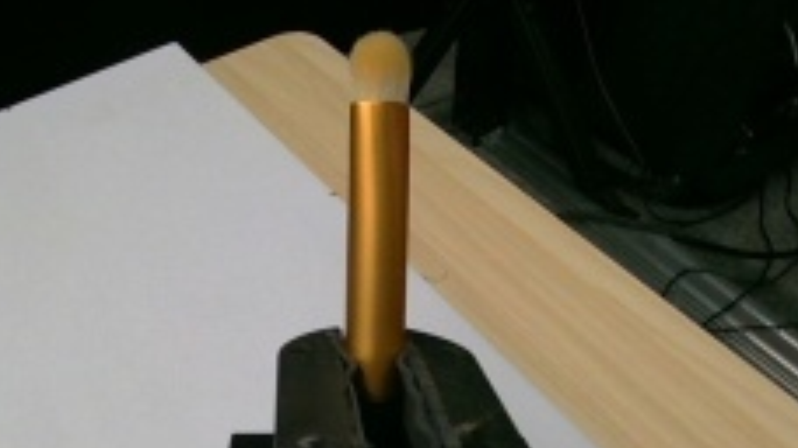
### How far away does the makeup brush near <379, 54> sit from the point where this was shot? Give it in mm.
92

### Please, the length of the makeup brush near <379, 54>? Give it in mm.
45

